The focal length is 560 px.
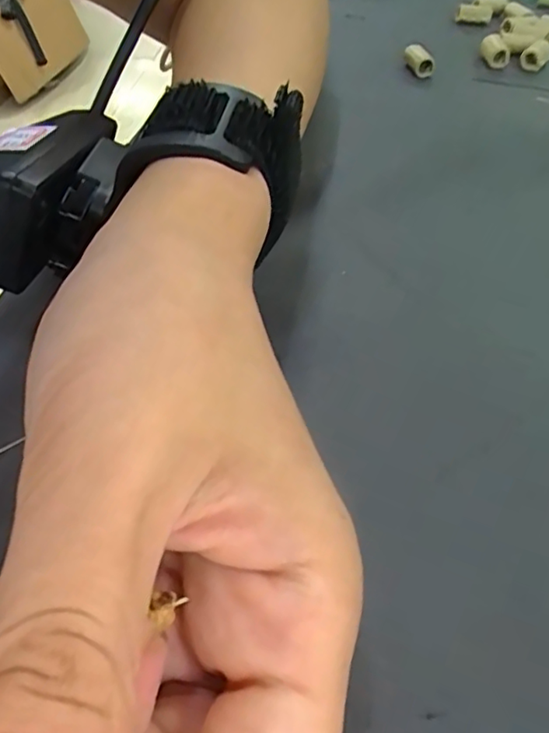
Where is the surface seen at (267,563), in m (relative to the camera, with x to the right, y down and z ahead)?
(-0.001, 0.030, 0.085)

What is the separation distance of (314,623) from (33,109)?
83.50 inches

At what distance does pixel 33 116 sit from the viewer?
183.2 centimetres

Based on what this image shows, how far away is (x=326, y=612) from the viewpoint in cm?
8.3

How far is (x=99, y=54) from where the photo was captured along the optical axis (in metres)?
1.85

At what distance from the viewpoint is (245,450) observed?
8.8 cm

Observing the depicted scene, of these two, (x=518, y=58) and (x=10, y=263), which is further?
(x=518, y=58)

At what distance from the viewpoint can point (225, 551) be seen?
0.283ft

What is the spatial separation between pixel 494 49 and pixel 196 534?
337mm

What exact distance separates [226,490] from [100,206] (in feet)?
0.33

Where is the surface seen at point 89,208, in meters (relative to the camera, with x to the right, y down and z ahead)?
(-0.051, -0.043, 0.154)

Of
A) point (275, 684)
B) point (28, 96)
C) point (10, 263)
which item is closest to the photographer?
point (275, 684)

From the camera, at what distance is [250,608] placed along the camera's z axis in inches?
3.29

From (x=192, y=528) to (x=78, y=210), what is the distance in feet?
0.34

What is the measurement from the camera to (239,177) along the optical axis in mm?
135

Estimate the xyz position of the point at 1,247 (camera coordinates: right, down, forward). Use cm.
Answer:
(-7.3, -3.2, 15.1)

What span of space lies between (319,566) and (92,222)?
11.5cm

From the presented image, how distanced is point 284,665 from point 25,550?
1.51 inches

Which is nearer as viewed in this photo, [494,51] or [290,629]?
[290,629]

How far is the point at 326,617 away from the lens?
8.2 centimetres

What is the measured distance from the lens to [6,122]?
1780mm

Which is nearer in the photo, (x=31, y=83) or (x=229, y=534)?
(x=229, y=534)

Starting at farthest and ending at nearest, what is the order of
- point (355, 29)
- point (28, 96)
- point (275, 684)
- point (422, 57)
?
1. point (28, 96)
2. point (355, 29)
3. point (422, 57)
4. point (275, 684)
